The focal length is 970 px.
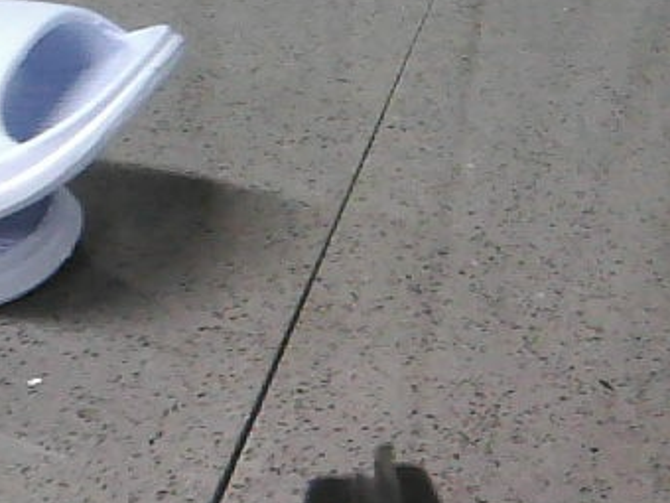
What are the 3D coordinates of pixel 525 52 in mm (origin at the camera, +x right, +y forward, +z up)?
(110, 565, 115)

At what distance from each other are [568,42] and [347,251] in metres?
0.240

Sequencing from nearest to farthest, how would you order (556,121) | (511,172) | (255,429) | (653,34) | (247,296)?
(255,429) → (247,296) → (511,172) → (556,121) → (653,34)

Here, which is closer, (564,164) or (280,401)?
(280,401)

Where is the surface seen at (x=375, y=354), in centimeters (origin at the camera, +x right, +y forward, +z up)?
(1.6, 37.2, -4.0)

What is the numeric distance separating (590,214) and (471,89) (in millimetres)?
115

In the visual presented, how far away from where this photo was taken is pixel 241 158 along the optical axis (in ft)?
1.533

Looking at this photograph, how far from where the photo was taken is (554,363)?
1.228ft

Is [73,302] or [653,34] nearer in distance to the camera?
[73,302]

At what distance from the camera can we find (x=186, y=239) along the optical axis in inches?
16.47

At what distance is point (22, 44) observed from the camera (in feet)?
1.134

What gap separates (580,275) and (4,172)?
0.773ft

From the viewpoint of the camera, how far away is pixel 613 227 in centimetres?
44.3

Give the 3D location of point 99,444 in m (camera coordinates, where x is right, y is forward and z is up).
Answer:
(-0.081, 0.334, -0.066)

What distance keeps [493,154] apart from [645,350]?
0.140m

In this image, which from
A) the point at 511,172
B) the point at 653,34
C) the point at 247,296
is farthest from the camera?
the point at 653,34

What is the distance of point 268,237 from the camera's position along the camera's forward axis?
423mm

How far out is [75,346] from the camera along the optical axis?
36.8 cm

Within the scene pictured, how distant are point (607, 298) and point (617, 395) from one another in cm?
5.5

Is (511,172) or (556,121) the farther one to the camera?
(556,121)

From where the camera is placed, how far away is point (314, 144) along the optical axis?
18.90 inches

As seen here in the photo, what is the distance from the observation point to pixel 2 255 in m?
0.369

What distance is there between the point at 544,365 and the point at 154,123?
9.08 inches
